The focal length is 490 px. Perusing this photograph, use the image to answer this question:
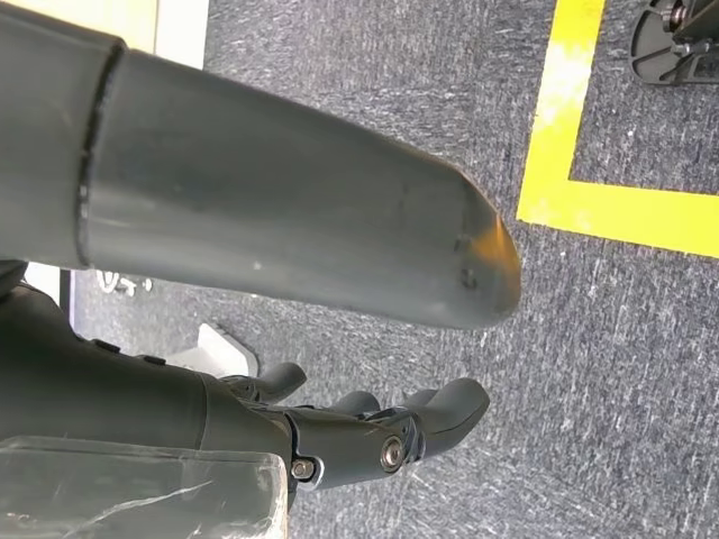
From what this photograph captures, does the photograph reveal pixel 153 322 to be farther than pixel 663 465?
Yes

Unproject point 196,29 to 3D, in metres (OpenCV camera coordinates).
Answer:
(-0.404, -0.592, 1.189)

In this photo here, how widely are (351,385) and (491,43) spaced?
57.3 centimetres

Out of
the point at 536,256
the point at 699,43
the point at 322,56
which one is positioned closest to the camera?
the point at 699,43

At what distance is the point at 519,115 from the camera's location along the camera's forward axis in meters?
0.614

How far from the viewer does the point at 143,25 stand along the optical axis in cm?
119.3

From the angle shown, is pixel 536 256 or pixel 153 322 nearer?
pixel 536 256

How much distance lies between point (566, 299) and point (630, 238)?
0.098 metres

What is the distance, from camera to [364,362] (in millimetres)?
817

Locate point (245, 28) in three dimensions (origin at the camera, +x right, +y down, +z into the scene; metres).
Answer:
(-0.248, -0.523, 1.047)

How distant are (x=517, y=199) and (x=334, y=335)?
16.08 inches

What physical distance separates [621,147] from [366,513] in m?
0.677

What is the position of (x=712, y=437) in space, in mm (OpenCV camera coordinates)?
(352, 168, 480)

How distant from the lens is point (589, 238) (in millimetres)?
559

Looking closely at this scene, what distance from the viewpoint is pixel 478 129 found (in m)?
0.657

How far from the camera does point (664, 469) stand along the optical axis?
0.510 m

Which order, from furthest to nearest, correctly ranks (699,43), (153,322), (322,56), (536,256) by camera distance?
(153,322) → (322,56) → (536,256) → (699,43)

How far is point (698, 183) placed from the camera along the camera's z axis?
48.4 cm

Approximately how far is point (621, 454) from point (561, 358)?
0.120 m

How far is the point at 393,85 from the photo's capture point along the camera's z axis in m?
0.759

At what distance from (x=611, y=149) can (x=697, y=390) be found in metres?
0.268

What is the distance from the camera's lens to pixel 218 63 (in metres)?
1.124
